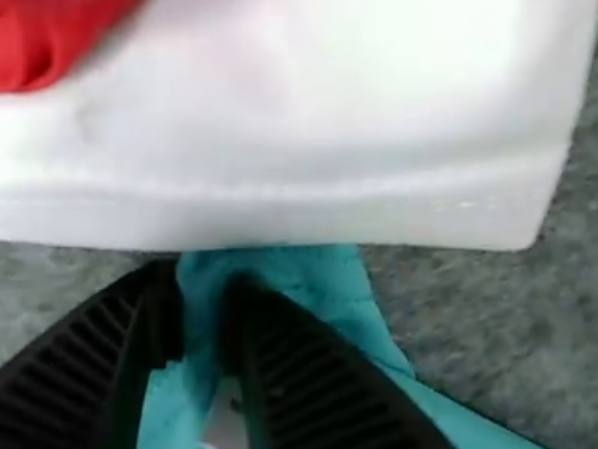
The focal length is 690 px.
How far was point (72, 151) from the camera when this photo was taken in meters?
0.106

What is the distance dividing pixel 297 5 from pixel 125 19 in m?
0.026

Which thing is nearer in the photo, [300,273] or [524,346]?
[300,273]

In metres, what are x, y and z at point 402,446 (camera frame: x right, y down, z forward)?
(0.012, 0.026, 0.088)

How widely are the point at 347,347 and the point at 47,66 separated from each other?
61 mm

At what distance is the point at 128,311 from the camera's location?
113 millimetres

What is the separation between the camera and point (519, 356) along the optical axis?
148 millimetres

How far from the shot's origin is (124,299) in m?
0.115

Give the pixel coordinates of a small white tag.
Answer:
[227,429]

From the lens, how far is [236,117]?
0.103 metres

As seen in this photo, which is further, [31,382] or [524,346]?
[524,346]

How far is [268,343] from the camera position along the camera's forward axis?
0.355 ft

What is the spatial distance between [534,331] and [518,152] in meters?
0.047

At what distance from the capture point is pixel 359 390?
9.7cm

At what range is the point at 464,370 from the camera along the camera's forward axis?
5.87 inches

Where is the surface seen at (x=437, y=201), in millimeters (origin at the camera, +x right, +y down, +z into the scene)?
(23, -4, 118)

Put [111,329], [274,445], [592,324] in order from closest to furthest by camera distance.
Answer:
[274,445]
[111,329]
[592,324]

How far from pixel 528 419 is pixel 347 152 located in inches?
3.25
